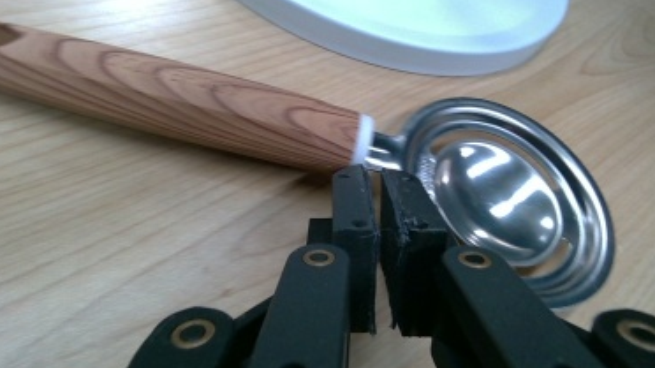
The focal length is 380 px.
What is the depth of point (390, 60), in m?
0.15
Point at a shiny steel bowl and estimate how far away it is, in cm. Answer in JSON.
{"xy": [513, 201], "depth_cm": 11.4}
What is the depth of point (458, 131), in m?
0.13
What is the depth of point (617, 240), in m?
0.14
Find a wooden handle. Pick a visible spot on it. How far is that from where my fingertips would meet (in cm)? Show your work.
Where the fingertips would meet: pixel (368, 200), depth ≈ 11.2 cm
Wooden handle: pixel (164, 95), depth ≈ 9.8 cm
Forward = object depth - fingertip depth = 9.8 - 11.2 = -1.4 cm
Right of the fingertips ≈ -5.4 cm
Down from the fingertips ≈ -2.7 cm
Straight-line distance = √(forward² + right² + down²) = √((-1.4)² + (-5.4)² + (-2.7)²) = 6.2 cm
